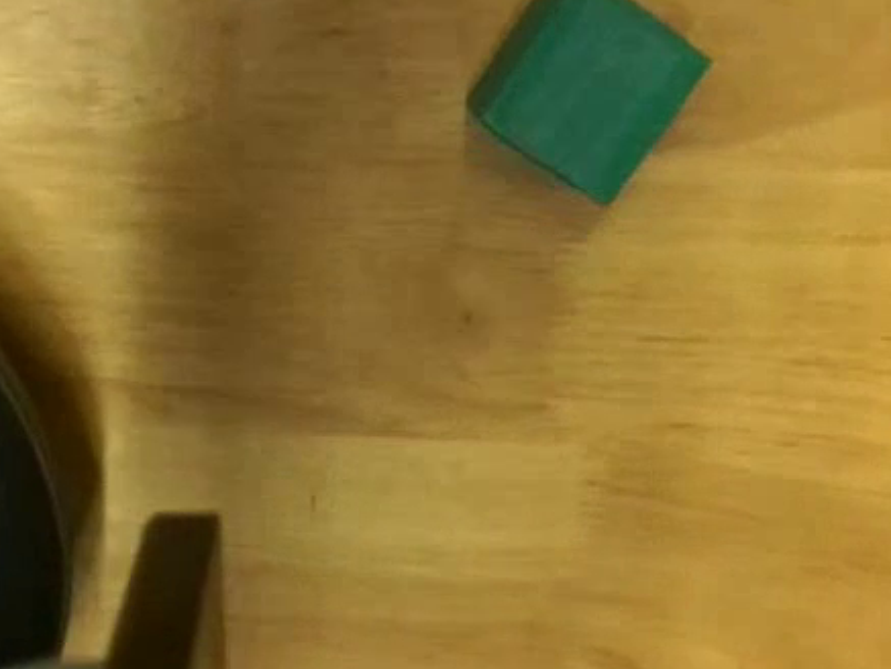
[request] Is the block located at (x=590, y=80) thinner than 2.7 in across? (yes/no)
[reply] Yes.
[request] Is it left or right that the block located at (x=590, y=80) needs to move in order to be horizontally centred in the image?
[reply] Left.
